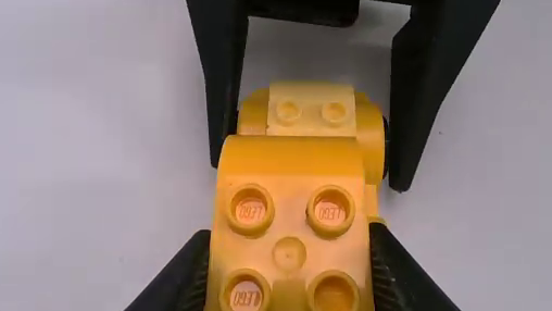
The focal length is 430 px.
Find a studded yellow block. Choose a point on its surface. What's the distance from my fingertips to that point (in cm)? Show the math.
Where the fingertips would meet: at (289, 250), depth ~ 9.5 cm
Studded yellow block: at (289, 269), depth ~ 8.4 cm
Forward = object depth - fingertip depth = 8.4 - 9.5 = -1.1 cm
Right of the fingertips ~ 0.0 cm
Down from the fingertips ~ 0.0 cm
Straight-line distance = sqrt(forward**2 + right**2 + down**2) = sqrt((-1.1)**2 + 0.0**2 + 0.0**2) = 1.1 cm
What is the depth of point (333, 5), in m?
0.188
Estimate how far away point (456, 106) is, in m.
0.201
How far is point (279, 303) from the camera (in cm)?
8.2
